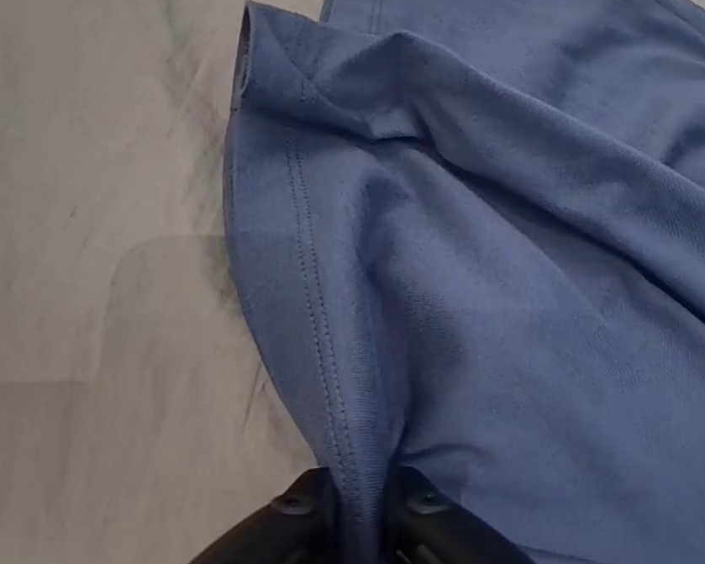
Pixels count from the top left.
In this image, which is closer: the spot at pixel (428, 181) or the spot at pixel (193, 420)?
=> The spot at pixel (193, 420).
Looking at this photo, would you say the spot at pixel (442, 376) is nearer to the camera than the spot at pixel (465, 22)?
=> Yes.
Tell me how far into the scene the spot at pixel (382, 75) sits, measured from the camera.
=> Approximately 149 millimetres.
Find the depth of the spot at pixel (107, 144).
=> Approximately 136 millimetres.
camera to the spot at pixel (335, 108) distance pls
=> Approximately 145 millimetres.
